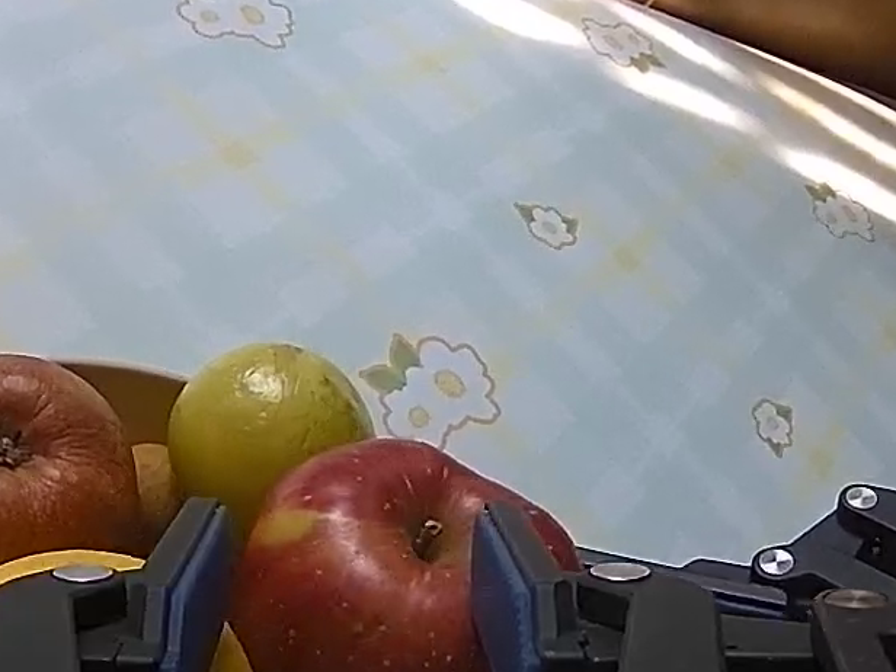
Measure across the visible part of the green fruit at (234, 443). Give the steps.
Real size ≈ 4.3 cm
Opposite edges: (179, 489), (332, 364)
Apparent size = sqrt((332 - 179)^2 + (489 - 364)^2) = 198 px
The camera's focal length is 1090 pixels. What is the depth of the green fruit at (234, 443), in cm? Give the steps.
Depth = focal length * real size / apparent size = 1090 * 4.3 / 198 = 23.7 cm
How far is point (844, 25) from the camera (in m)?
0.600
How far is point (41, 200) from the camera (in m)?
0.309
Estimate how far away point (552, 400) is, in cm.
34.6
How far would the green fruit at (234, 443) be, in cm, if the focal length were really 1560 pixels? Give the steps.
Depth = focal length * real size / apparent size = 1560 * 4.3 / 198 = 33.9 cm
